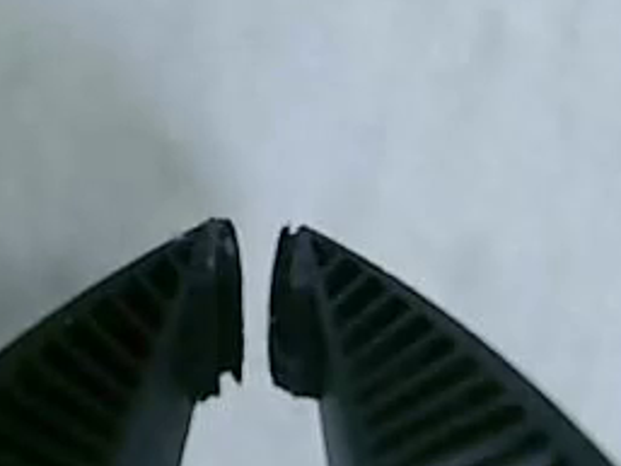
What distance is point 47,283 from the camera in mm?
139

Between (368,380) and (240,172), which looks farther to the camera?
(240,172)

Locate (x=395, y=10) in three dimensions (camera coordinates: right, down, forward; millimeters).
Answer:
(12, -31, 152)

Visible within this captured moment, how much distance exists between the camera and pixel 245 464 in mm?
152

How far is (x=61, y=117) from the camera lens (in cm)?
13.7

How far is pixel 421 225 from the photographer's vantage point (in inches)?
6.20

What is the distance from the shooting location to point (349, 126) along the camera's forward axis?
0.496 feet

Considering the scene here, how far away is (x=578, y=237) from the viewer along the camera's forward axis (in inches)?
6.60

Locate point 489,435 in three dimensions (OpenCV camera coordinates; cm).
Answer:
(1.5, 1.7, 9.6)

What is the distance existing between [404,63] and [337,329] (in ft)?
0.180

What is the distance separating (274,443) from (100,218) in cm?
3.9

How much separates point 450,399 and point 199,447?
0.187 feet

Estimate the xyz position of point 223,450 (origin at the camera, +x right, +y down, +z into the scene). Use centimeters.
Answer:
(-1.2, 2.8, 15.0)

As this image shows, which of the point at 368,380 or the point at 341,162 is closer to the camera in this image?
the point at 368,380

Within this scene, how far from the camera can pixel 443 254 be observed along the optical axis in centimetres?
15.9

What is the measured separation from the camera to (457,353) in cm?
10.7

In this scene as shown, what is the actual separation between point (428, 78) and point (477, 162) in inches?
0.57

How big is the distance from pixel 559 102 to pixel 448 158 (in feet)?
0.066

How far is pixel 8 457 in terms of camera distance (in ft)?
0.308
